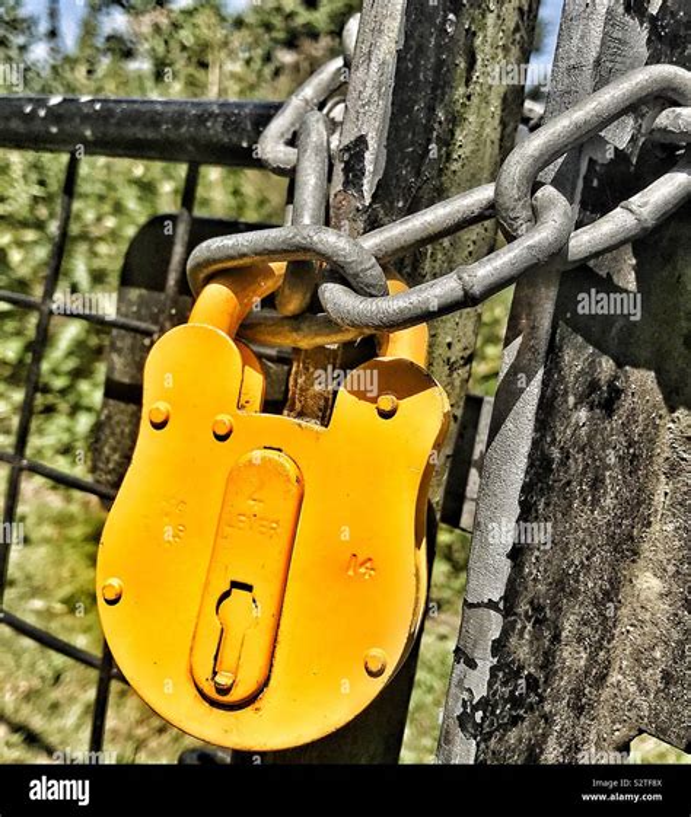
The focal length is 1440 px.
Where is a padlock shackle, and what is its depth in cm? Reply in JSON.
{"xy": [268, 280], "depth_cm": 29.6}
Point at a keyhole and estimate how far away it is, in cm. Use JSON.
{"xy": [232, 632], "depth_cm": 28.8}
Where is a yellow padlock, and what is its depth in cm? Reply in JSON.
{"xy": [267, 535], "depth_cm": 28.6}
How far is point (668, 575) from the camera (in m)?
0.298
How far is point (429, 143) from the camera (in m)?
0.302
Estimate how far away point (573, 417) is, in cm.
28.6
